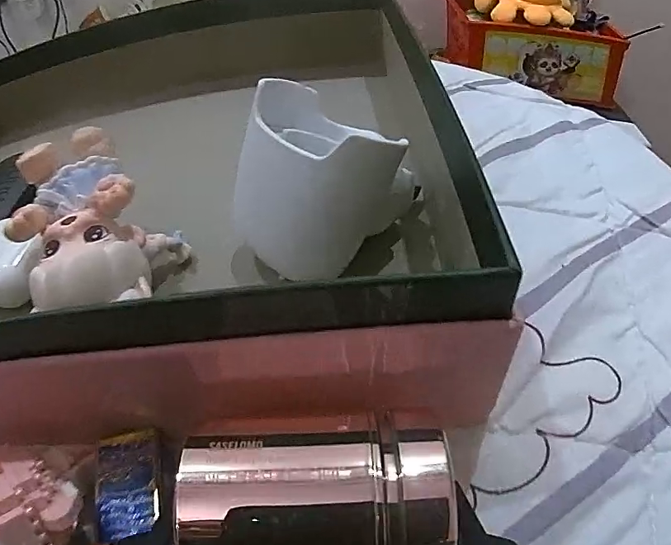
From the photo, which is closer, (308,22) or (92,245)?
(92,245)

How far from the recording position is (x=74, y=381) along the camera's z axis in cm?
11.2

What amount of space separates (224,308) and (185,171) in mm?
147

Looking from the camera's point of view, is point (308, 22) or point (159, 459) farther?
point (308, 22)

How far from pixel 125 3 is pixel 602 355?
1163mm

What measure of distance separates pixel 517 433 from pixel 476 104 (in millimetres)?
183

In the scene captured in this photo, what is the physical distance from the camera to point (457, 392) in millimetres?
122

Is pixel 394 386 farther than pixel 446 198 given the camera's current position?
No

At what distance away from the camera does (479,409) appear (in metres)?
0.13

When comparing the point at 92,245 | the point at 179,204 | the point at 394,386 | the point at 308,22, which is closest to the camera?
the point at 394,386

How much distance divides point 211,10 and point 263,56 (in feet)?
0.14

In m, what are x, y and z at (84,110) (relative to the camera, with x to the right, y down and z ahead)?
(-0.157, -0.110, 0.288)

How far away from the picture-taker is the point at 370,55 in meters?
0.28

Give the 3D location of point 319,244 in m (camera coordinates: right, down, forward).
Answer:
(-0.005, -0.008, 0.151)

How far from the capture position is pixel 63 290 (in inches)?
5.37

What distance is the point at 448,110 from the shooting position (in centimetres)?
14.1

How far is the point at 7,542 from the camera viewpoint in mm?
88

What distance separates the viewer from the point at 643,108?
1.12 meters

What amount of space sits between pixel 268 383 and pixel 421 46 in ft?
0.44

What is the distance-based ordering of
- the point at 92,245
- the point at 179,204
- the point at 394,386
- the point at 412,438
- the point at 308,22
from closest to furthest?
the point at 412,438
the point at 394,386
the point at 92,245
the point at 179,204
the point at 308,22

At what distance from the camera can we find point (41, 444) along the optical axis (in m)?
0.13

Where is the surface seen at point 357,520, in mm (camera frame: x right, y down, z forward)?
(4, 44, 84)

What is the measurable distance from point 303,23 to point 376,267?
0.574 ft
